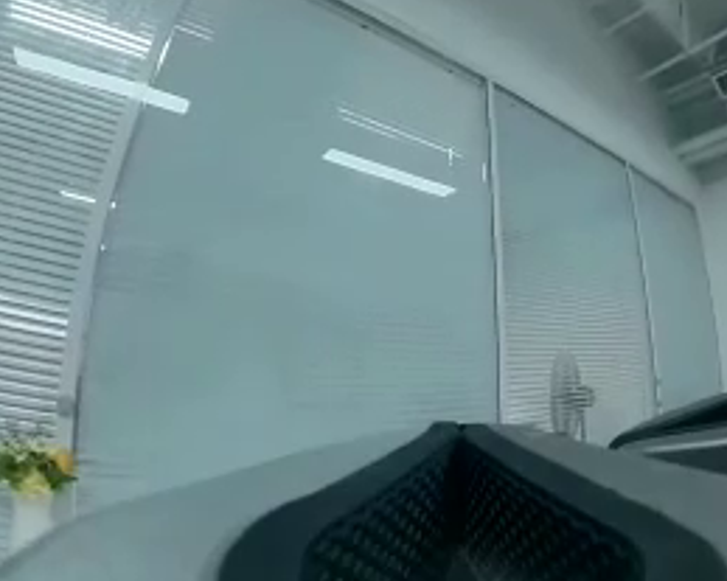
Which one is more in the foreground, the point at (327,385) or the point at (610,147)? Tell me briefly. I'd say the point at (327,385).
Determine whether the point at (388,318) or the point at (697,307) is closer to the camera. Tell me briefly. The point at (388,318), by the look of it.
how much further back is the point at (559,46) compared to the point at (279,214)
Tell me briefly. Close to 2.4 feet.
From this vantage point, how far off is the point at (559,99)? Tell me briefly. Looks like 5.4 feet.
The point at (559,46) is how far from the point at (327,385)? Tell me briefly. Looks like 6.3 feet.
